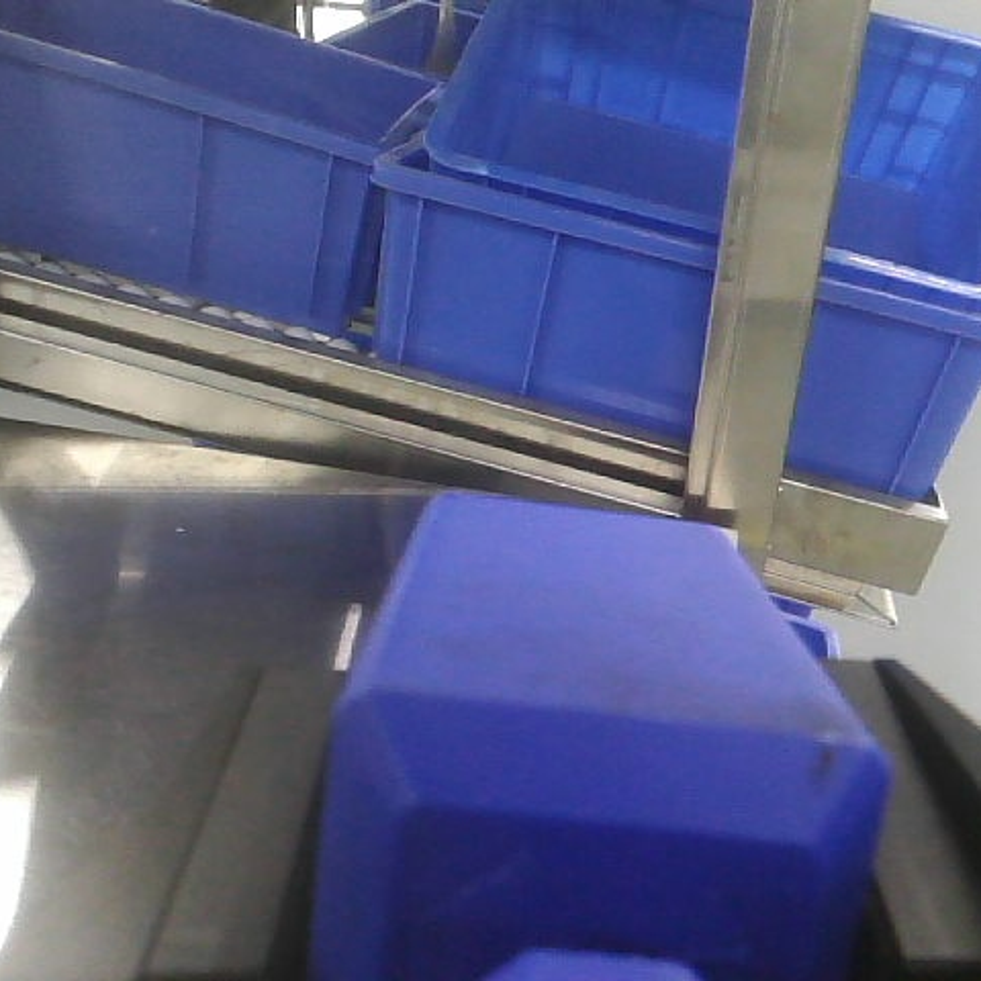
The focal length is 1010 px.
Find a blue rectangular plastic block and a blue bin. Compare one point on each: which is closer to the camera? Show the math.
Blue rectangular plastic block: at (593, 755), depth ≈ 7.5 cm
Blue bin: at (571, 307), depth ≈ 73.1 cm
Compare the depths: 7.5 < 73.1
Answer: blue rectangular plastic block
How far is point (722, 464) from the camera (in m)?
0.680
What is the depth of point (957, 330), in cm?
68.0
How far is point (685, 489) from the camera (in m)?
0.698
